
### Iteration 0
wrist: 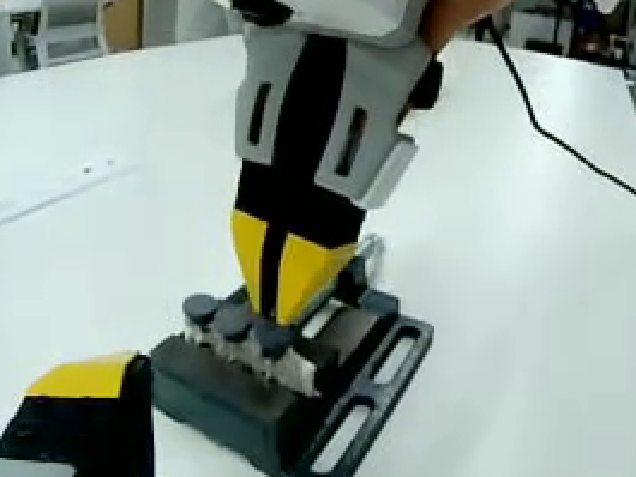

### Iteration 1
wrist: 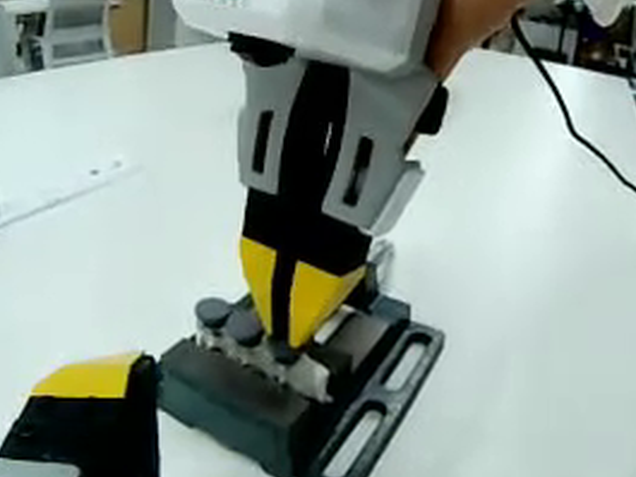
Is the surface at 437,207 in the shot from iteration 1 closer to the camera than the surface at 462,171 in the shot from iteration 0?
yes
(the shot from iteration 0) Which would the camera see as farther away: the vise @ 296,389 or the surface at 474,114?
surface at 474,114
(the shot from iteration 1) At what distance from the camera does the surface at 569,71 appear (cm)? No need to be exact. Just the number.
151
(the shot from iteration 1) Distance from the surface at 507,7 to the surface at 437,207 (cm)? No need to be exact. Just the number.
36
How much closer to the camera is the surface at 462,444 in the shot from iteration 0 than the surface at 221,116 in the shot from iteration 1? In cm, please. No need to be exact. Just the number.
51
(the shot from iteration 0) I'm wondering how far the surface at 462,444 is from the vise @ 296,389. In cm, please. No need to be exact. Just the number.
9
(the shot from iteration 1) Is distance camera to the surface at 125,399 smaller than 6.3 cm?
no
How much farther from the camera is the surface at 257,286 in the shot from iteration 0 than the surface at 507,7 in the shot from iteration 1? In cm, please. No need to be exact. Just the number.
5
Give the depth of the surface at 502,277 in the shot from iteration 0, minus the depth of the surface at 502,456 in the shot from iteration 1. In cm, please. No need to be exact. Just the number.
15
